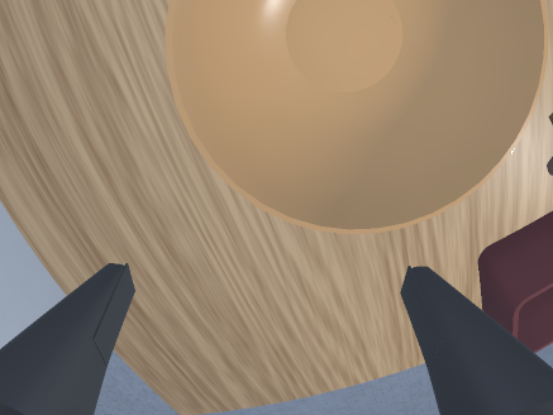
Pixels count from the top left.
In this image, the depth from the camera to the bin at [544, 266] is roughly 0.255 metres.
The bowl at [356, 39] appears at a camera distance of 0.206 metres.
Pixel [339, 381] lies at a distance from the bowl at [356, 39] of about 0.353 metres.
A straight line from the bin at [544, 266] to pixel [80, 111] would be 0.370 metres long.
